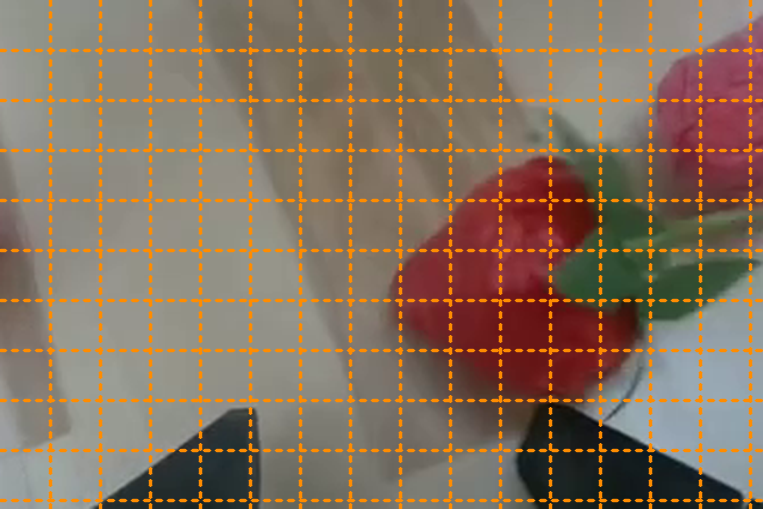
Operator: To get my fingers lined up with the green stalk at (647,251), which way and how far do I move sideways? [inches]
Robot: Right by 1.1 inches.
